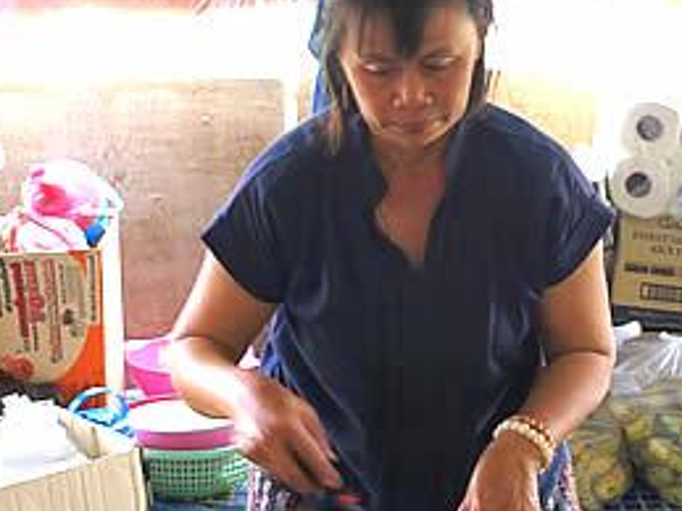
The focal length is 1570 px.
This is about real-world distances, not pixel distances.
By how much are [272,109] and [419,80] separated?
3.14 m

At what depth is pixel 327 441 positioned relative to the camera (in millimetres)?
2552

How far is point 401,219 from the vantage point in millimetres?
2604

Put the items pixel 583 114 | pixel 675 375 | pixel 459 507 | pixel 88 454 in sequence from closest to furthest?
pixel 459 507, pixel 88 454, pixel 675 375, pixel 583 114

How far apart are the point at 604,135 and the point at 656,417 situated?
0.98 meters

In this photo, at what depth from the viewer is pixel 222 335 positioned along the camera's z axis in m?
2.65

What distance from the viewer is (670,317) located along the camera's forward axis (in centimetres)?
492

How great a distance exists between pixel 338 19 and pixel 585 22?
320cm

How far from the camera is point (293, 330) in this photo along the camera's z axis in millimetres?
2664

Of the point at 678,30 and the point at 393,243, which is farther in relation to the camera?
the point at 678,30

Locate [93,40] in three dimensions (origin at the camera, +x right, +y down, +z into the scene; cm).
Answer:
(-87, -75, 544)

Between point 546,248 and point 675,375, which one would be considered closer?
point 546,248

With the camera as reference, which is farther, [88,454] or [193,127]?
[193,127]

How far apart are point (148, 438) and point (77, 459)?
0.93m

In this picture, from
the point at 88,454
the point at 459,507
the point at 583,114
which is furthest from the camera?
the point at 583,114

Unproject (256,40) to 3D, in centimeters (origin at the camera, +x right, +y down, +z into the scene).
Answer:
(-29, -75, 546)

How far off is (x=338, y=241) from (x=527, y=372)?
0.40 meters

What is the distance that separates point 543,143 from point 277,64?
2.94 meters

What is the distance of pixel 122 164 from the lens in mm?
5527

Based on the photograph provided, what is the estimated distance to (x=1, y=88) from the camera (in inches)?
215

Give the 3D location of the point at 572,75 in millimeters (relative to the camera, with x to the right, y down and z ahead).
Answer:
(807, -636, 5602)

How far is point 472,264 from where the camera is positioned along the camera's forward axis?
256 cm

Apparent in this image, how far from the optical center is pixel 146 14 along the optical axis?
5.40 meters
